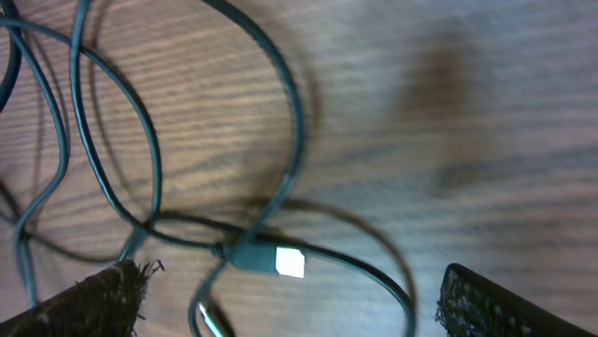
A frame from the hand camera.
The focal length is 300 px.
Q: What's the distance from my viewpoint to pixel 320,31? Tell me briefly.
A: It's 11.5 cm away.
Q: how far away is pixel 116,247 from the camera in this shot
Tell me briefly.
A: 20.4 cm or so.
Q: Compute the norm of the vector from pixel 116,247 to pixel 570,299. Tell me briefly.
A: Somewhere around 24.3 cm.
Q: Work out how far pixel 297,144 is from the camera's viewpoint. Tell me briefly.
A: 13.3 cm from the camera.
Q: What is the depth value of pixel 113,95? Tell me briefly.
A: About 16.2 cm from the camera.
Q: What is the true 3D distance from pixel 320,31 to pixel 113,95? Tell me briefly.
A: Around 11.8 cm.
Q: Figure out whether pixel 415,204 or pixel 78,37 is nearer the camera. Tell me briefly.
A: Pixel 415,204 is closer to the camera.
Q: Determine the distance from pixel 297,144 to pixel 78,37. Tell me briefly.
A: Close to 12.7 cm.
